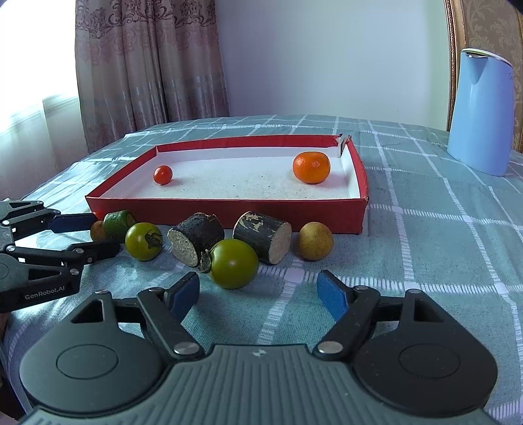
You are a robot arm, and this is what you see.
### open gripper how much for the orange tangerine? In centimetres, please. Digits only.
4.5

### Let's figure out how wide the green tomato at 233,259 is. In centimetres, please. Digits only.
3.1

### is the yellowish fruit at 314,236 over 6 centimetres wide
Nope

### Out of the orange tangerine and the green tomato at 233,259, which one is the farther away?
orange tangerine

